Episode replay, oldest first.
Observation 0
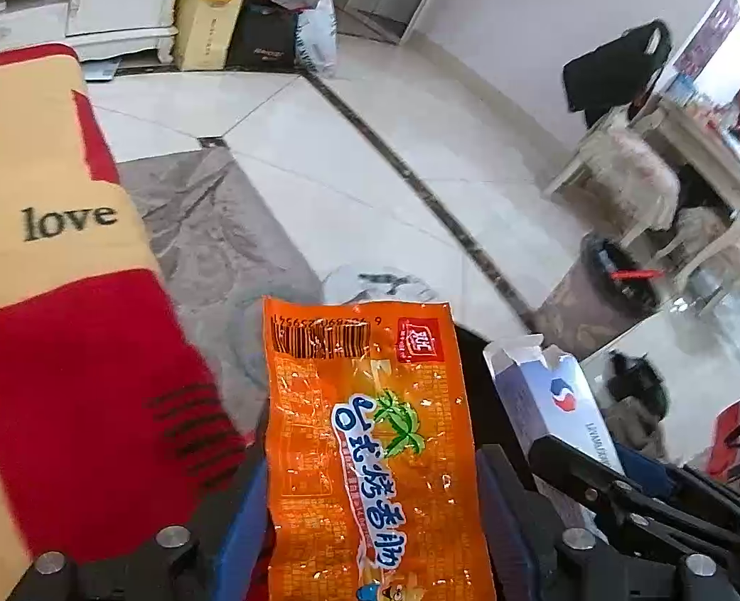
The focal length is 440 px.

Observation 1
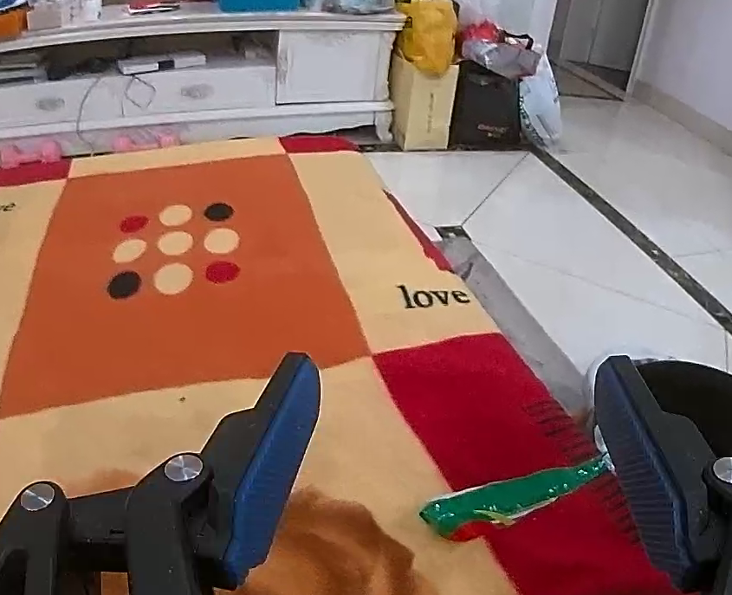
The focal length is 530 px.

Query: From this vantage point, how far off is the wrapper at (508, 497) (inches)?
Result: 10.4 in.
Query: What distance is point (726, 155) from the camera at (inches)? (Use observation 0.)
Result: 62.0 in.
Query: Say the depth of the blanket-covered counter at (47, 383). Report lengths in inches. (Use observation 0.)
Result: 5.6 in.
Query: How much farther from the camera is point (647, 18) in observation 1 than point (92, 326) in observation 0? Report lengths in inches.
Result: 104.2 in.
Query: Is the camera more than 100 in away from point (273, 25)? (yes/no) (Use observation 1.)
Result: No.
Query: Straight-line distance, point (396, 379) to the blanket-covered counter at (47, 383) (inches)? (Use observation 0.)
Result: 5.5 in.
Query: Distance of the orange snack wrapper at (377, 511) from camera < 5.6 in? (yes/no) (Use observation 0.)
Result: Yes.
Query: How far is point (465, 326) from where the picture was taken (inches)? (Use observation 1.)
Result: 15.3 in.
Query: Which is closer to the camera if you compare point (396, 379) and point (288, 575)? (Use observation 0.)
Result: Point (288, 575).
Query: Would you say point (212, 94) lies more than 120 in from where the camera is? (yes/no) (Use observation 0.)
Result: No.
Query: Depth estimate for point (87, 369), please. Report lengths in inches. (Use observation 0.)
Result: 6.0 in.
